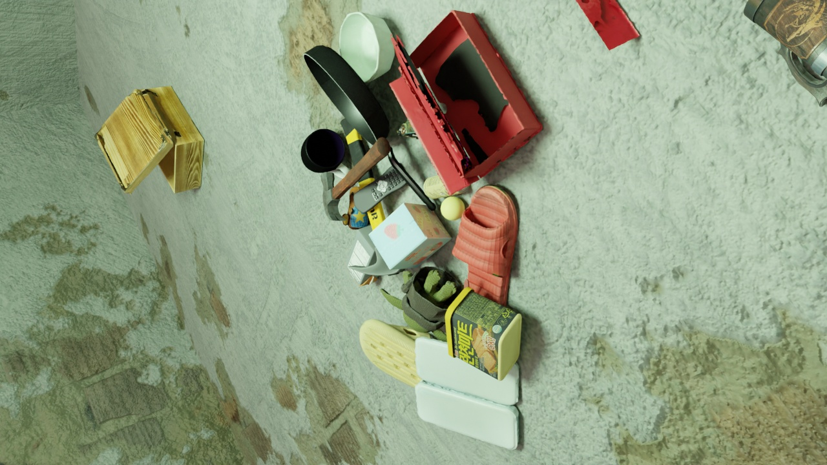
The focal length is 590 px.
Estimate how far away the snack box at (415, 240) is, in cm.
103.5
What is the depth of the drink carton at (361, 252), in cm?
124.3
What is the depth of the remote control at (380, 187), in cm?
111.6
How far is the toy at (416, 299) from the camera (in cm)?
108.4
